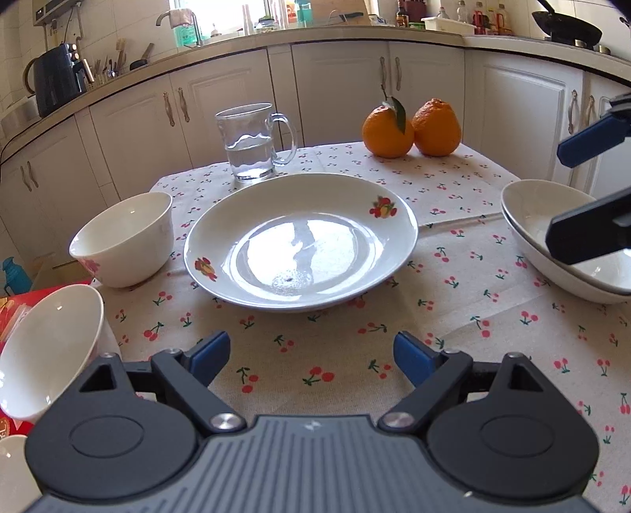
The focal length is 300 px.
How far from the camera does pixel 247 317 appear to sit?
0.20 metres

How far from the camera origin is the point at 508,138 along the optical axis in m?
0.87

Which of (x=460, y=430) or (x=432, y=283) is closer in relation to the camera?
(x=460, y=430)

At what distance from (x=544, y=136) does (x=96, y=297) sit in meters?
1.15

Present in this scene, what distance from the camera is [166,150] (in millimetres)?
994

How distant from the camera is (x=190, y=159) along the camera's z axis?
1044 mm

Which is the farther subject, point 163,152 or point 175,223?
point 163,152

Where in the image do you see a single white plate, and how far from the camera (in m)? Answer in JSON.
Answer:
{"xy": [300, 241], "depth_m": 0.255}

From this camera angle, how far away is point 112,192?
1036 millimetres

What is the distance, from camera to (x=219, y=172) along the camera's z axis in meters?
0.43

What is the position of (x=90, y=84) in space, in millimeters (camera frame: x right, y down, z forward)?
(-962, -785, 813)

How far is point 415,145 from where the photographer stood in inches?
17.90

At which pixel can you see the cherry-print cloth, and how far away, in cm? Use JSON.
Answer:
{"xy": [355, 355], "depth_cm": 16.4}

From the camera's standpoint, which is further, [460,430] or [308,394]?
[308,394]

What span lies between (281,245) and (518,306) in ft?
0.65

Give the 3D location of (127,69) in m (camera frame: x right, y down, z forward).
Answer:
(-0.971, -1.028, 1.050)

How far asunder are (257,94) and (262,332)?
1.03 meters

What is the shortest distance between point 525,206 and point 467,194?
81mm

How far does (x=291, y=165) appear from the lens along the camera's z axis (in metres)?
0.41
